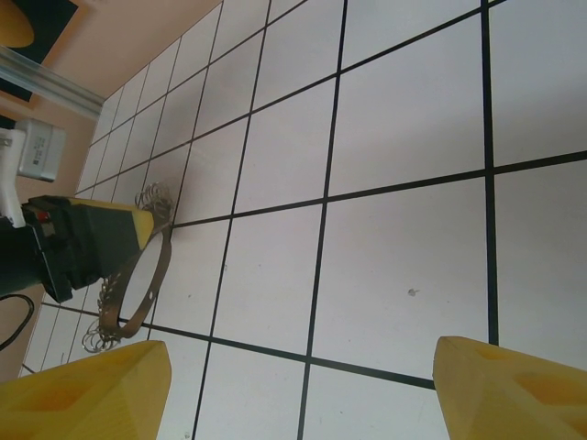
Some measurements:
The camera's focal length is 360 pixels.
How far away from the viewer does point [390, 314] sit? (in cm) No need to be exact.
19 cm
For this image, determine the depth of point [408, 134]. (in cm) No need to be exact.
21 cm
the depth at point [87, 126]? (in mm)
755 mm
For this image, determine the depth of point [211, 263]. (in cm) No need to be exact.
31 cm
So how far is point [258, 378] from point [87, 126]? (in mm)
728 mm
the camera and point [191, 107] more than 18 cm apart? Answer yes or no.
yes
